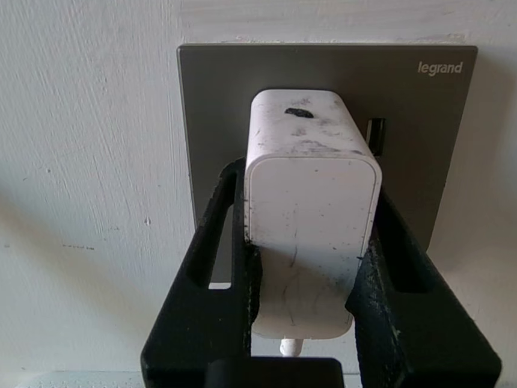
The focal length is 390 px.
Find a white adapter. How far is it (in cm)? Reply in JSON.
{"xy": [313, 172], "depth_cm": 8.4}
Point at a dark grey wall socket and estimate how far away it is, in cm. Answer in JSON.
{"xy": [401, 83], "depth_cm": 11.5}
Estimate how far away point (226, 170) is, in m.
0.122
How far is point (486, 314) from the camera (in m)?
0.178
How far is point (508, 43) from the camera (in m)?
0.121
